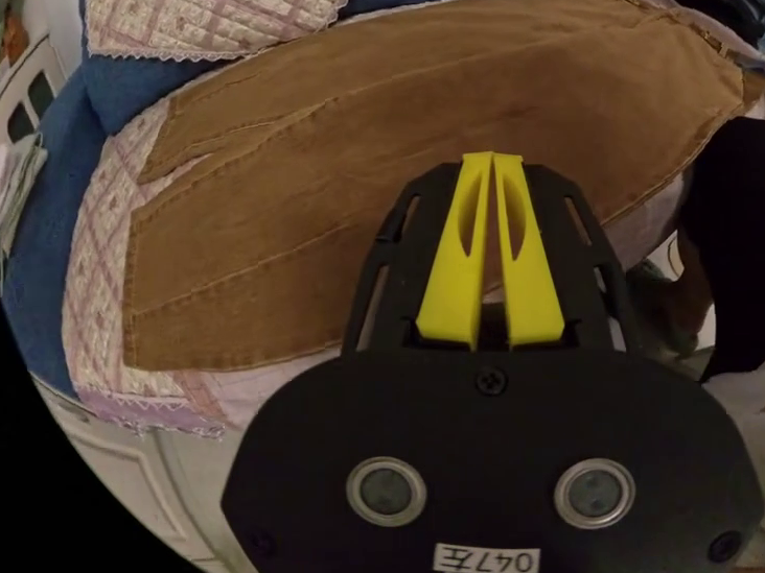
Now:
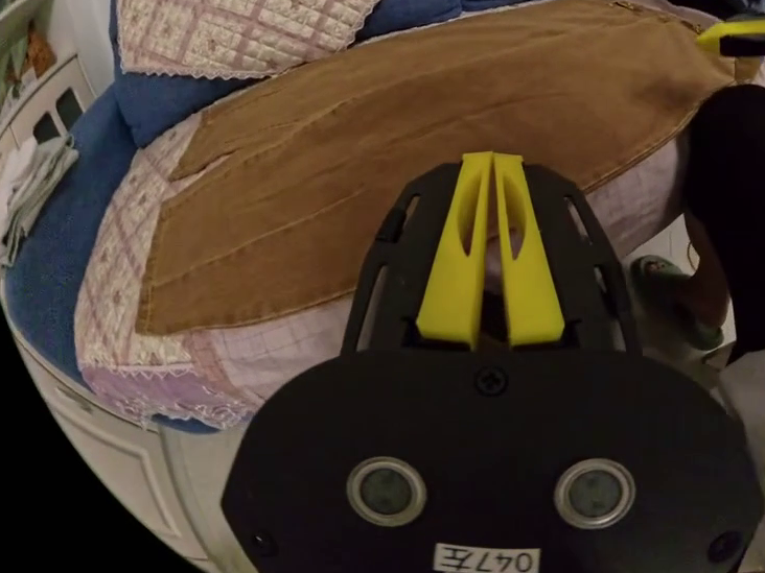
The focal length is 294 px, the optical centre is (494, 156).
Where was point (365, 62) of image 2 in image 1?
[349, 46]
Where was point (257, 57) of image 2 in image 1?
[229, 37]
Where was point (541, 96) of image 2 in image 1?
[549, 109]
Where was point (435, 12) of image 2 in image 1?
out of view
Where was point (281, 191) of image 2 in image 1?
[258, 211]
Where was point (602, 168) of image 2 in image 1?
[613, 202]
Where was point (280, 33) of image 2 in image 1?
[254, 10]
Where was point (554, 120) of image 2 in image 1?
[563, 140]
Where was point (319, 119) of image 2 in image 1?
[297, 121]
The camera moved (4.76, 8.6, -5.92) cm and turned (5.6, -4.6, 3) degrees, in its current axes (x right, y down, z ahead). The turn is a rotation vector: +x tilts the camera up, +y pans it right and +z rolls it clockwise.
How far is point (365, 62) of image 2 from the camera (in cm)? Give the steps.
Same point in image 1: (349, 46)
Lens distortion: too large to triangulate
Estimated depth ~ 85.3 cm
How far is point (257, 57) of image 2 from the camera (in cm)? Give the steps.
Same point in image 1: (229, 37)
Lens distortion: too large to triangulate
Estimated depth ~ 81.9 cm
